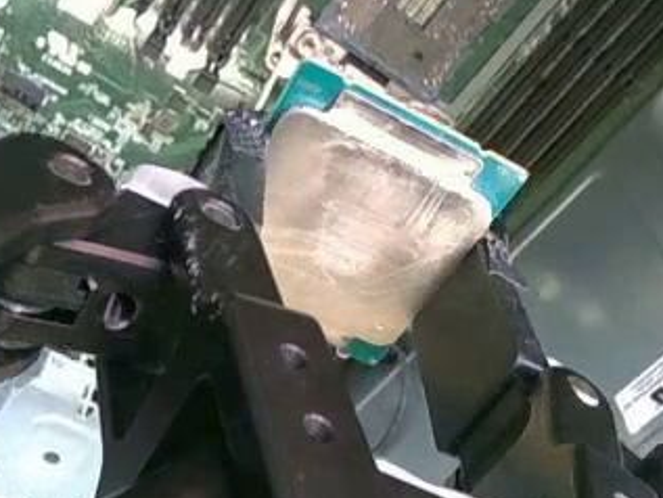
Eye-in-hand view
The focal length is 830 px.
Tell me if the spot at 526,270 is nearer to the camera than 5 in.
No.
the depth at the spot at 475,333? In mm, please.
139 mm.
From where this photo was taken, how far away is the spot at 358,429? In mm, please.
82 mm.
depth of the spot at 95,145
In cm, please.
31.2 cm.
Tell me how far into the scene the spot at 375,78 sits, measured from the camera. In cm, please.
29.4 cm.
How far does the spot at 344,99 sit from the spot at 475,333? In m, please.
0.044 m.
